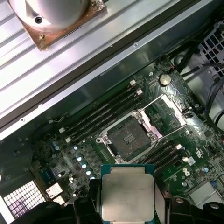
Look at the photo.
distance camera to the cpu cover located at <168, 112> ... 331 mm
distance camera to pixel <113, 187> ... 149 mm
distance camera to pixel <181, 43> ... 346 mm
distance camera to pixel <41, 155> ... 331 mm
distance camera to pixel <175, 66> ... 322 mm
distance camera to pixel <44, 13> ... 312 mm
